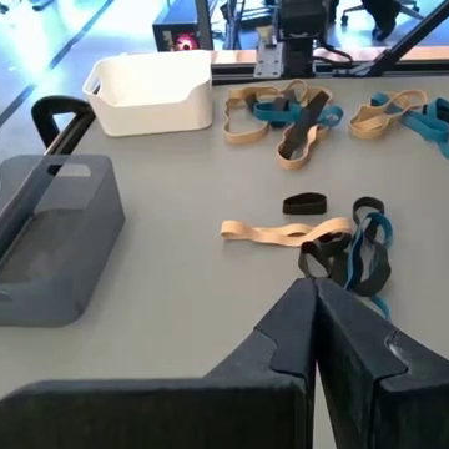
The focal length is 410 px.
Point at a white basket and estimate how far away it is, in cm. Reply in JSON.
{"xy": [145, 89], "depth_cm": 73.9}
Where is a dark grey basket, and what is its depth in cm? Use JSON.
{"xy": [62, 223], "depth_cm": 50.9}
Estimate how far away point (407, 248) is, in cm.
46.0
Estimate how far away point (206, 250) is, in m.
0.47
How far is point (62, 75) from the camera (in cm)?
284.4
